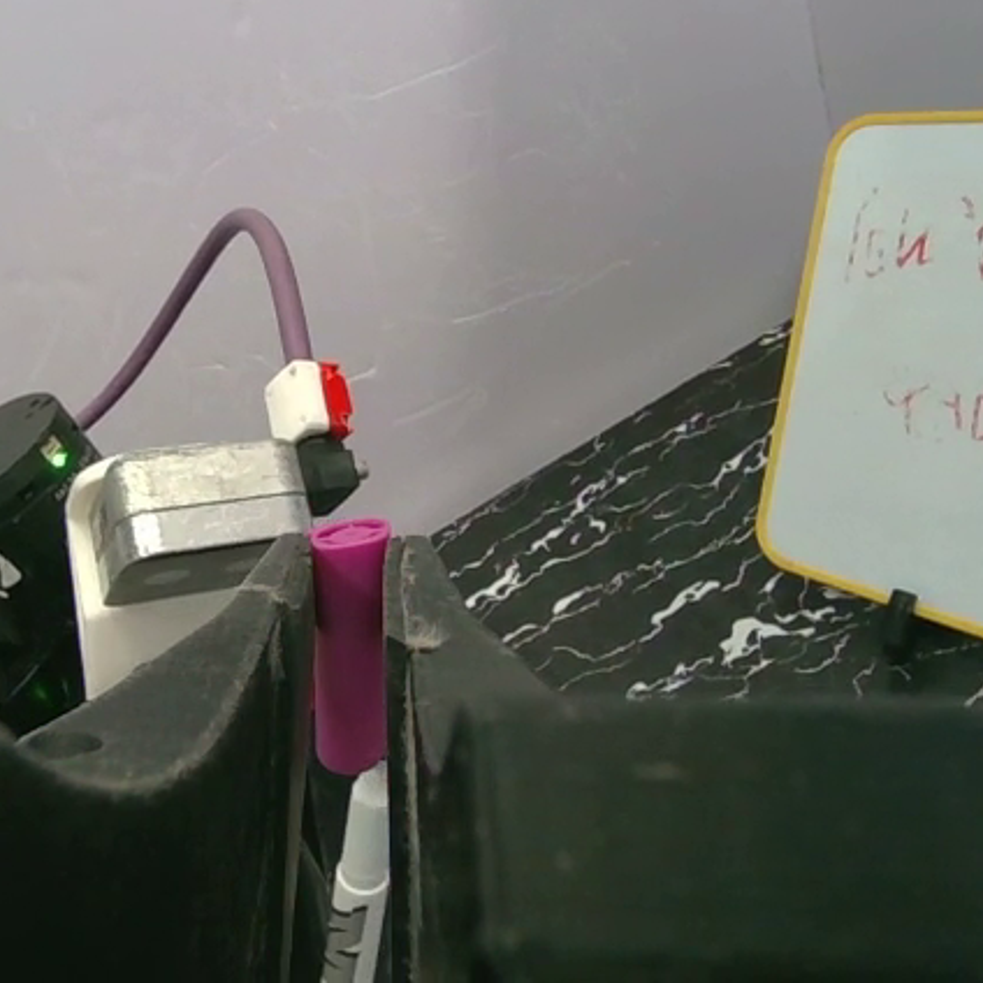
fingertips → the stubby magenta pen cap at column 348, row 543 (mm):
10
